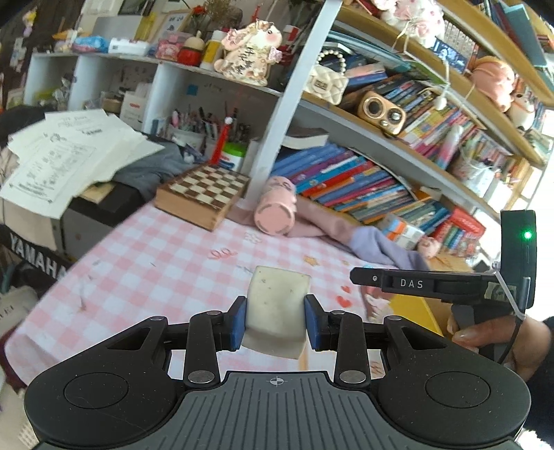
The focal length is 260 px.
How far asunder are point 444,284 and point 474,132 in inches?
31.71

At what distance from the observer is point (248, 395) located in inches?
2.10

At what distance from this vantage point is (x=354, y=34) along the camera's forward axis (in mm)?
522

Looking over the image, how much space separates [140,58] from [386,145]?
2.726 ft

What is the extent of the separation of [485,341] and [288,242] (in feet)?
1.604

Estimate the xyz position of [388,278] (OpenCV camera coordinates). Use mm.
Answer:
(88, 31, 193)

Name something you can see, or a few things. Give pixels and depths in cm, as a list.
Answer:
- white block-shaped eraser [277,305]: 13.1 cm
- pink checked tablecloth [156,263]: 38.3 cm

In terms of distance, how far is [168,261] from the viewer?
15.76 inches

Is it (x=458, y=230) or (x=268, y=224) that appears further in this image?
(x=458, y=230)

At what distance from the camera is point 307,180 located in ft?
2.509

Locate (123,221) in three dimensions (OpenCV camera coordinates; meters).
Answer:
(-0.312, -0.036, 0.456)

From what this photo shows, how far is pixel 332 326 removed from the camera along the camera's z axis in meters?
0.101

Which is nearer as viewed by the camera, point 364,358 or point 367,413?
point 367,413

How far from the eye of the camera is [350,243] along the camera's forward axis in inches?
26.19

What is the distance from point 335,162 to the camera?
0.735 meters

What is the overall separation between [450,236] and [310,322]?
1.005 m

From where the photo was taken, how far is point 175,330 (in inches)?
3.47

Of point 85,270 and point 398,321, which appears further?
point 85,270
